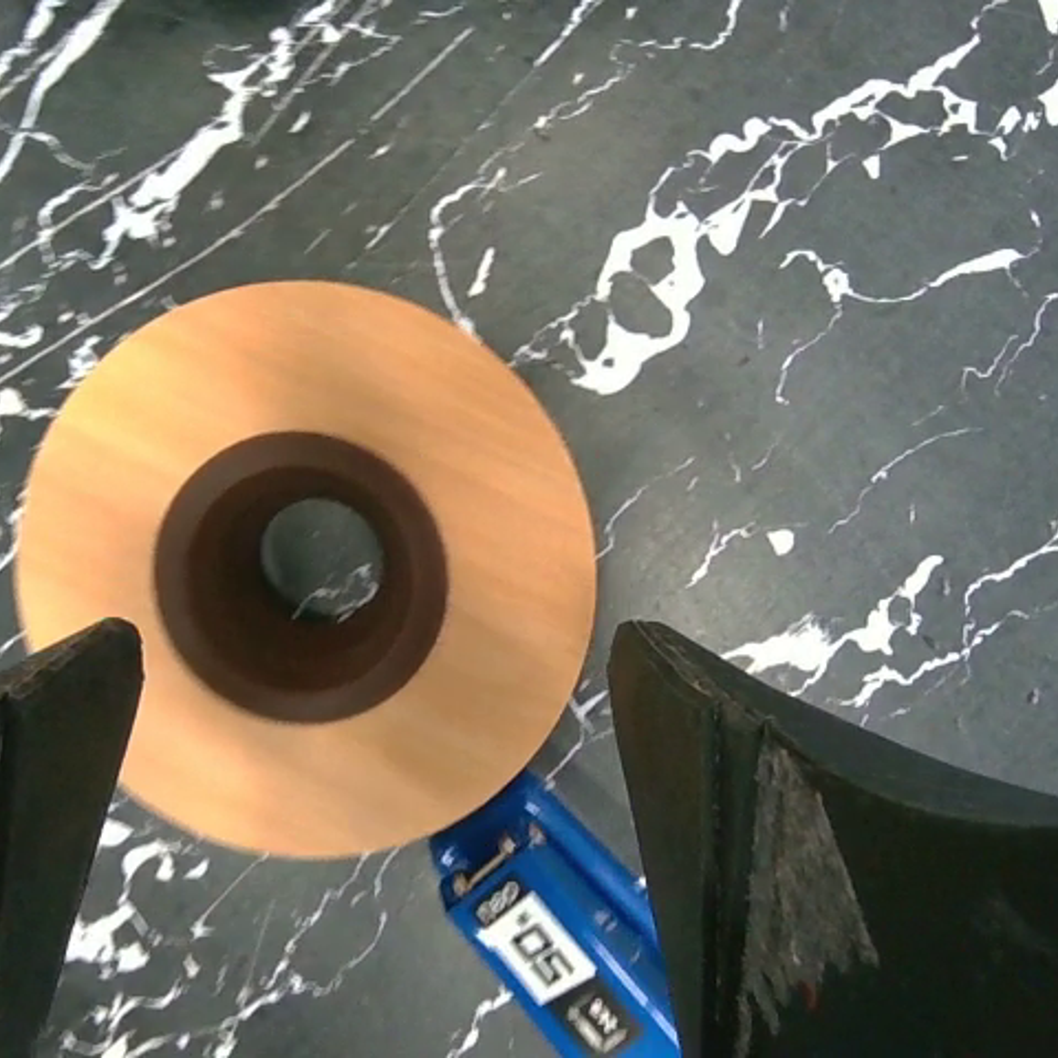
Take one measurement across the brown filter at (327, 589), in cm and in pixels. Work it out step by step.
Physical size ≈ 11.9 cm
Opposite edges: (149, 325), (475, 807)
Apparent size = √((475 − 149)² + (807 − 325)²) = 582 px
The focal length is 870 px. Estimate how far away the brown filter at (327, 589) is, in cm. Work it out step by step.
Depth = focal length × physical size ÷ apparent size = 870 × 11.9 ÷ 582 = 17.8 cm
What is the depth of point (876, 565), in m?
0.197
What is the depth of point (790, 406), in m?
0.193
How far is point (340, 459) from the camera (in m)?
0.173
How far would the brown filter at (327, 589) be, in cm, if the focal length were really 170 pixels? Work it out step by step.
Depth = focal length × physical size ÷ apparent size = 170 × 11.9 ÷ 582 = 3.5 cm
